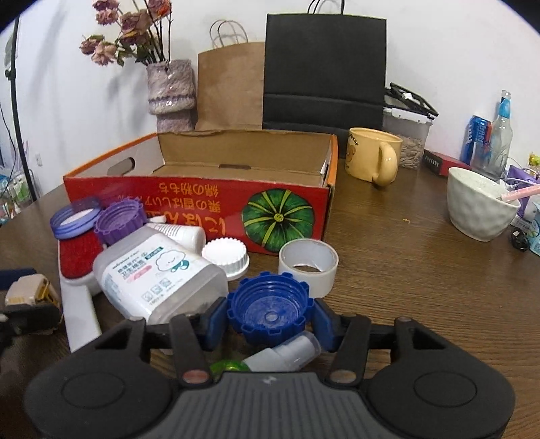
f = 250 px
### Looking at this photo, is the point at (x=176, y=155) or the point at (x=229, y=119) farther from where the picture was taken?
the point at (x=229, y=119)

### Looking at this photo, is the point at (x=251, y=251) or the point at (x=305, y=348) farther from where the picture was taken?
the point at (x=251, y=251)

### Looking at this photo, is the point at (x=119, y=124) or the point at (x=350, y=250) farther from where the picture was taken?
the point at (x=119, y=124)

